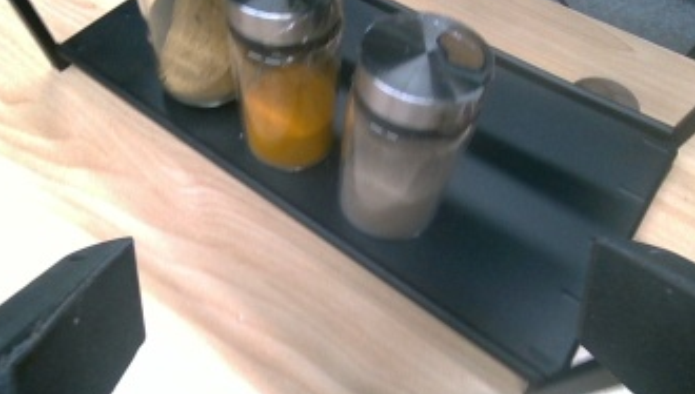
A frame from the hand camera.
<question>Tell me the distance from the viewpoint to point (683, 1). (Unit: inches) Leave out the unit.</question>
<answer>71</answer>
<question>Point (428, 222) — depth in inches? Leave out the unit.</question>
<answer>11</answer>
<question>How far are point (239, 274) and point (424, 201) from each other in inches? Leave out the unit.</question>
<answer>4</answer>
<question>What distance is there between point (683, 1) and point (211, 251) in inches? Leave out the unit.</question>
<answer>85</answer>
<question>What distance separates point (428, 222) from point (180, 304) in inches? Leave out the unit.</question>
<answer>6</answer>
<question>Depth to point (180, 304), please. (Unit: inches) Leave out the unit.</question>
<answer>10</answer>
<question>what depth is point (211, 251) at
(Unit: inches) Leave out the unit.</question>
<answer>10</answer>
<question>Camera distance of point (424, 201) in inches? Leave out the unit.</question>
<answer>10</answer>
